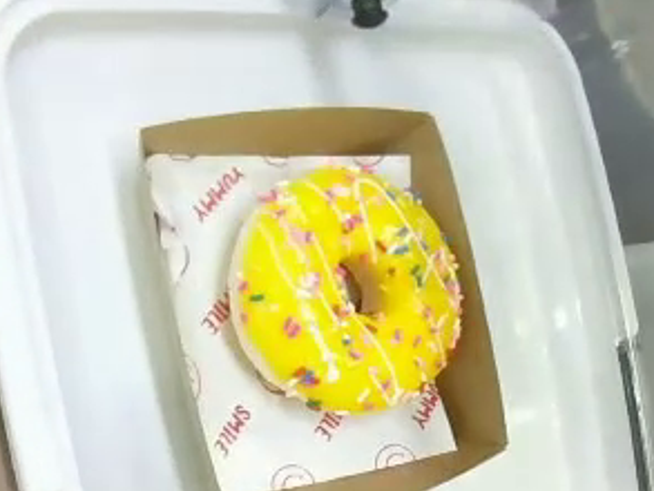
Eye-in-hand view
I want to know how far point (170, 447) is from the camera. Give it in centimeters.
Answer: 27.8 centimeters
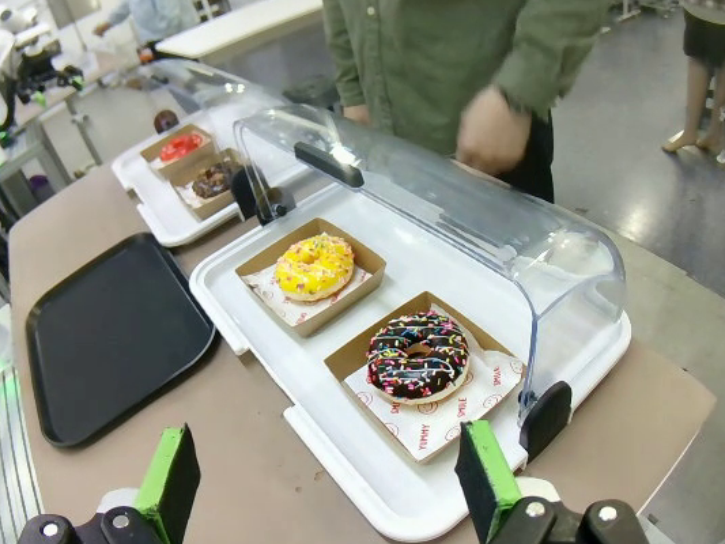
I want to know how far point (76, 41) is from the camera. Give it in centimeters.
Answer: 361.1 centimeters
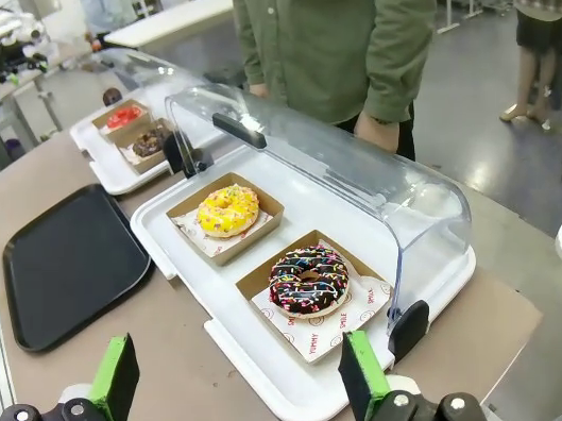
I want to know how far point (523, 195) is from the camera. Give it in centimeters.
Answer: 164.4 centimeters
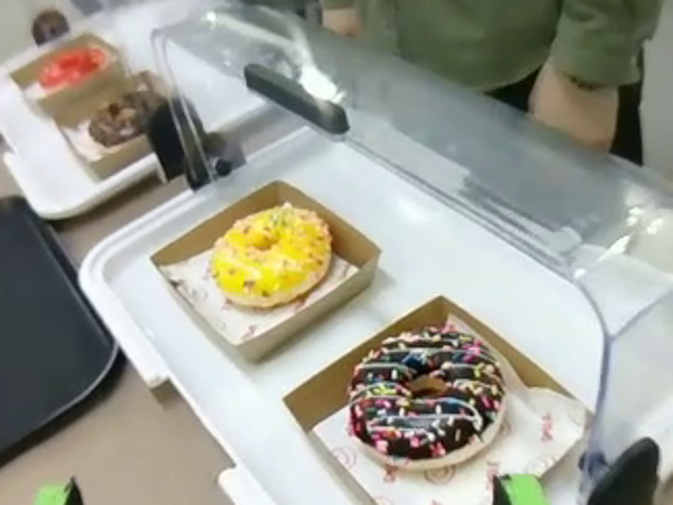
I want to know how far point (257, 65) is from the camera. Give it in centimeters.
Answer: 42.9 centimeters
